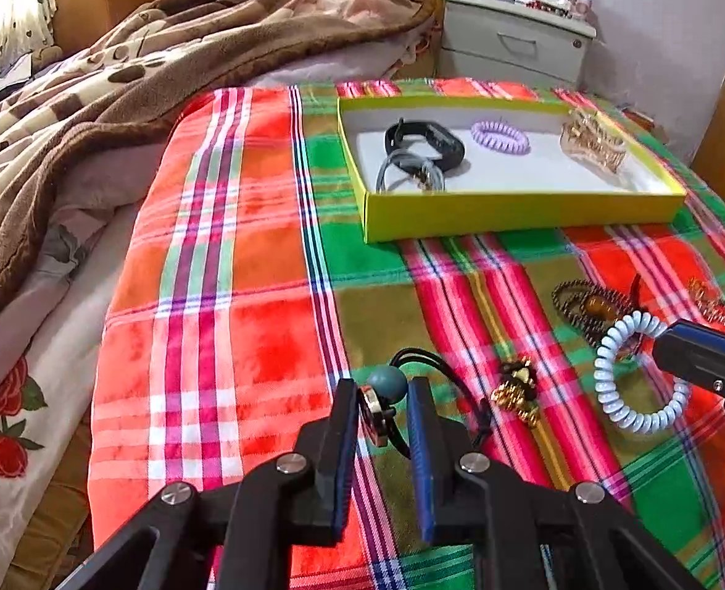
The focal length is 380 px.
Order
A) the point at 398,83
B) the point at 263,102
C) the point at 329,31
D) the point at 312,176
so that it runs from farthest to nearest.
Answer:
the point at 329,31 → the point at 398,83 → the point at 263,102 → the point at 312,176

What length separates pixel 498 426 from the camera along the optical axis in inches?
5.96

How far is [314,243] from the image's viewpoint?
0.218 m

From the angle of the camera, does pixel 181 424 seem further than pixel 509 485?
Yes

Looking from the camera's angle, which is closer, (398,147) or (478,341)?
(478,341)

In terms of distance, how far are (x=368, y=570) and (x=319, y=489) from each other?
0.070m

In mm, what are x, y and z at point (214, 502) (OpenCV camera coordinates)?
(-33, 46, 70)

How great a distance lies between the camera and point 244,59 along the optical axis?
1.586 ft

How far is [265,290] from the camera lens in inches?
7.61

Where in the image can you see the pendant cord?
(387, 386)

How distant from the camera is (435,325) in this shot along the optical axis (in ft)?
0.603

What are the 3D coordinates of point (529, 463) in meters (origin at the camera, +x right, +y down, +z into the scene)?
(0.071, 0.072, 0.140)

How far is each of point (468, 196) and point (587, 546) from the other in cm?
18.1

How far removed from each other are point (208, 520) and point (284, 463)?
0.87 inches

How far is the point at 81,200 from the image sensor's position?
33.4cm

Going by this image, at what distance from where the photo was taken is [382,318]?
18.5cm

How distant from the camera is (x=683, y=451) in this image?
0.424 ft

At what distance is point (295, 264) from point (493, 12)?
926 millimetres
